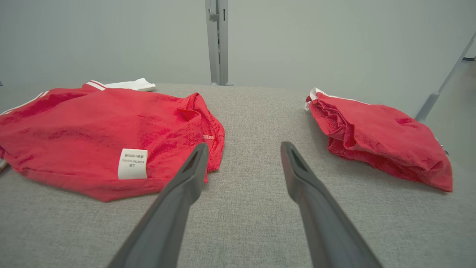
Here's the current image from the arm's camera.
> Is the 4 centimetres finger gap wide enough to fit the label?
yes
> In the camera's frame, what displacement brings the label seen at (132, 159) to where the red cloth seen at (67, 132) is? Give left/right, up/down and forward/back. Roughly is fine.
10 centimetres to the left, 3 centimetres up, 3 centimetres forward
